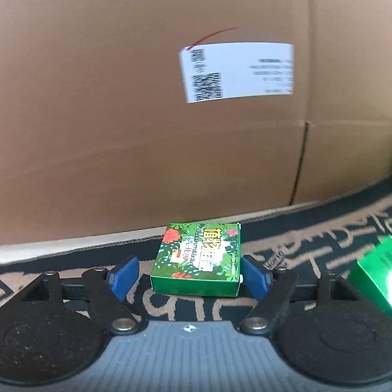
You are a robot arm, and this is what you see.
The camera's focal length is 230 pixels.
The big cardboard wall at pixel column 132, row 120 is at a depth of six inches.
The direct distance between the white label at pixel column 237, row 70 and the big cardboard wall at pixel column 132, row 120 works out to three inches.
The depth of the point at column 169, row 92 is five inches.
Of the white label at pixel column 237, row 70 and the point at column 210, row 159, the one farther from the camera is the point at column 210, row 159.
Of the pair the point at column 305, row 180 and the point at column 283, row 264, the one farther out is the point at column 305, row 180.
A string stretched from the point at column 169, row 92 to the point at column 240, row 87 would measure two inches.
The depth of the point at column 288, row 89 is six inches.
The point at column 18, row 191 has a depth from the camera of six inches.
